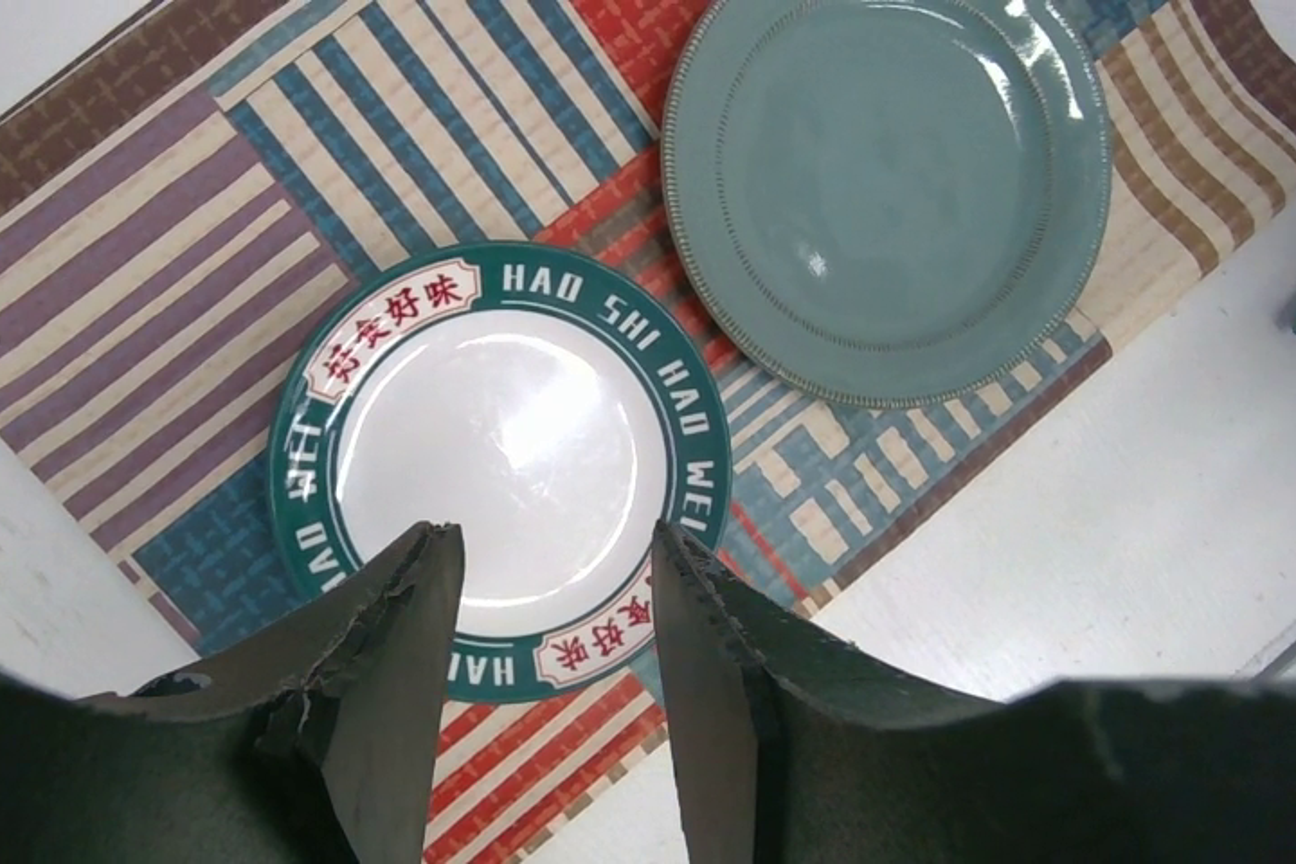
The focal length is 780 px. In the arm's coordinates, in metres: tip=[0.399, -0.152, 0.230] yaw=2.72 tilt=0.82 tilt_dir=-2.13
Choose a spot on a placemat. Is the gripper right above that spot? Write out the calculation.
Placemat: pixel (130, 270)
Going straight down, the gripper lands at: (491, 448)
Gap right in the image: about -0.153 m
Gap up in the image: about 0.077 m
Image right, in the arm's axes = (cos(yaw), sin(yaw)) = (cos(2.72), sin(2.72)) = (-0.912, 0.409)
Image up, in the arm's axes = (-sin(yaw), cos(yaw)) = (-0.409, -0.912)
Move = gap right * image right + gap up * image up = -0.153 * (-0.912, 0.409) + 0.077 * (-0.409, -0.912) = (0.108, -0.133) m
Goal = tip + move = (0.399, -0.152) + (0.108, -0.133) = (0.507, -0.285) m
Distance to move = sqrt(0.108^2 + (-0.133)^2) = 0.171 m
Lined up (within 0.02 m)? 0.171 >= 0.02, so no
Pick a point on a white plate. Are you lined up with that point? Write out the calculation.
White plate: pixel (506, 452)
Going straight down, the gripper lands at: (491, 448)
Gap right in the image: about 0.008 m
Gap up in the image: about -0.002 m
Image right, in the arm's axes = (cos(yaw), sin(yaw)) = (cos(2.72), sin(2.72)) = (-0.912, 0.409)
Image up, in the arm's axes = (-sin(yaw), cos(yaw)) = (-0.409, -0.912)
Move = gap right * image right + gap up * image up = 0.008 * (-0.912, 0.409) + (-0.002) * (-0.409, -0.912) = (-0.006, 0.005) m
Goal = tip + move = (0.399, -0.152) + (-0.006, 0.005) = (0.393, -0.147) m
Distance to move = sqrt((-0.006)^2 + 0.005^2) = 0.008 m
Lined up (within 0.02 m)? 0.008 < 0.02, so yes
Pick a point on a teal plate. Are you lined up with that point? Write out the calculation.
Teal plate: pixel (886, 180)
Going straight down, the gripper lands at: (491, 448)
Gap right in the image: about 0.187 m
Gap up in the image: about 0.125 m
Image right, in the arm's axes = (cos(yaw), sin(yaw)) = (cos(2.72), sin(2.72)) = (-0.912, 0.409)
Image up, in the arm's axes = (-sin(yaw), cos(yaw)) = (-0.409, -0.912)
Move = gap right * image right + gap up * image up = 0.187 * (-0.912, 0.409) + 0.125 * (-0.409, -0.912) = (-0.222, -0.038) m
Goal = tip + move = (0.399, -0.152) + (-0.222, -0.038) = (0.177, -0.190) m
Distance to move = sqrt((-0.222)^2 + (-0.038)^2) = 0.225 m
Lined up (within 0.02 m)? 0.225 >= 0.02, so no
